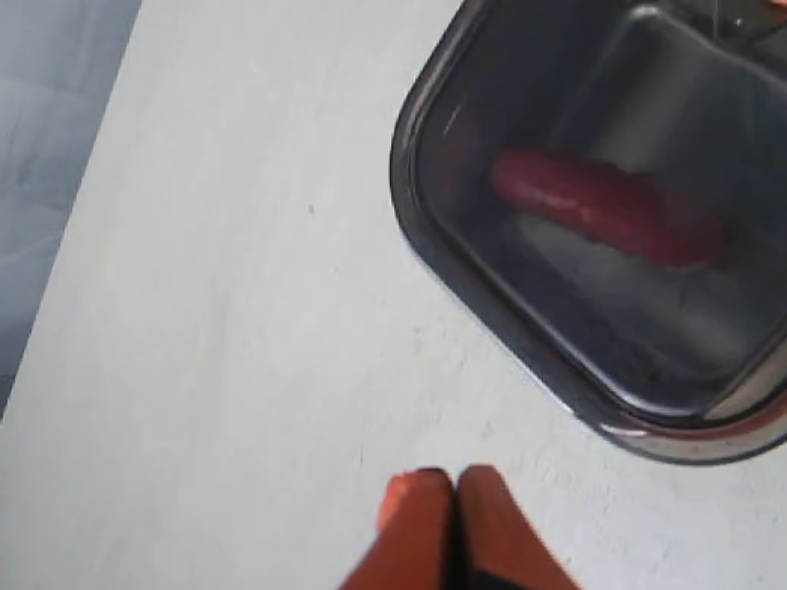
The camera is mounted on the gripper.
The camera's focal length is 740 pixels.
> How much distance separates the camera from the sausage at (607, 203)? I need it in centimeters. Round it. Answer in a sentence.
From the lens, the sausage at (607, 203) is about 26 centimeters away.
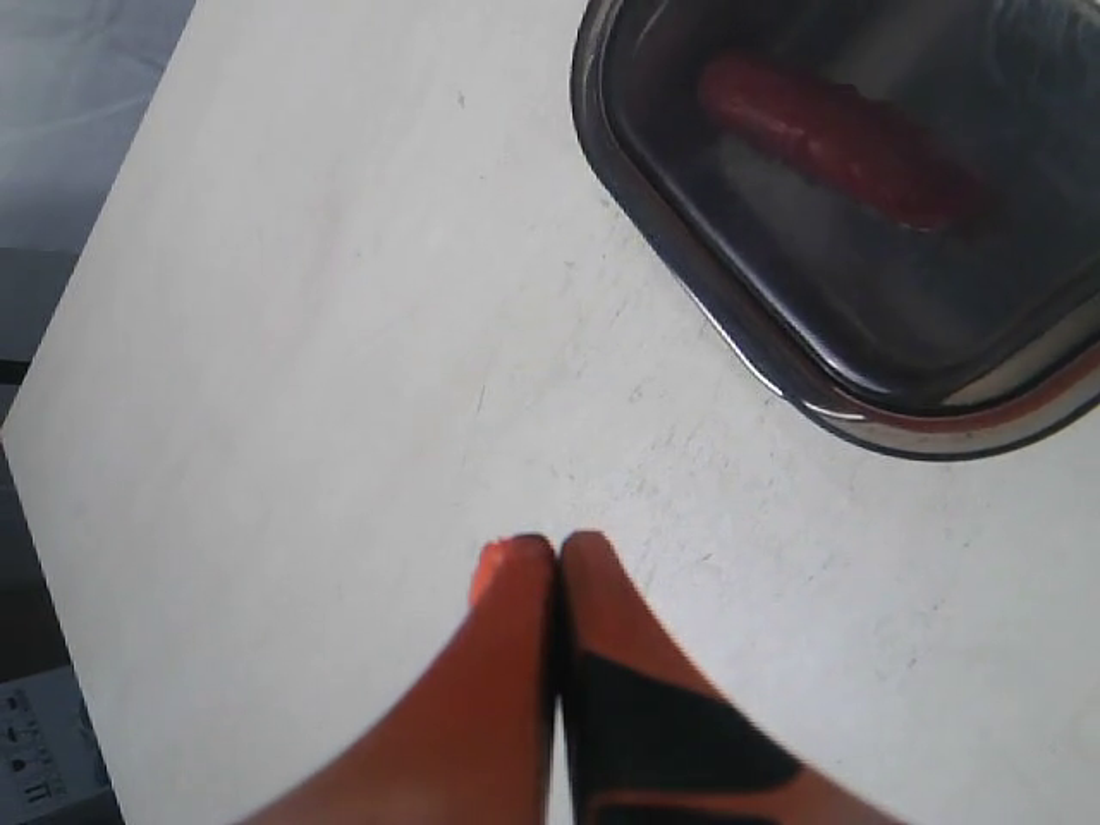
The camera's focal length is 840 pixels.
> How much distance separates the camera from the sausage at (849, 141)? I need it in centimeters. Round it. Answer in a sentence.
From the lens, the sausage at (849, 141) is about 25 centimeters away.
